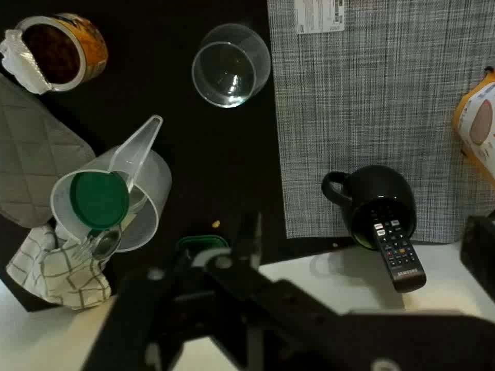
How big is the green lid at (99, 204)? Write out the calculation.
Physical size ≈ 7.7 cm
Opposite edges: (99, 172), (99, 229)
Size in pixels = 229 − 172 = 57 px
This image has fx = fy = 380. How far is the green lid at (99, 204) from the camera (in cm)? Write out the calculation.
Depth = focal length × physical size ÷ size in pixels = 380 × 7.7 ÷ 57 = 51.3 cm
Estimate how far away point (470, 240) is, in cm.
15.5
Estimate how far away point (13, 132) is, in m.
0.550
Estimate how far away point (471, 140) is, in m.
0.505
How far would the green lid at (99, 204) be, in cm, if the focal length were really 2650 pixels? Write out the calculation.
Depth = focal length × physical size ÷ size in pixels = 2650 × 7.7 ÷ 57 = 358.0 cm
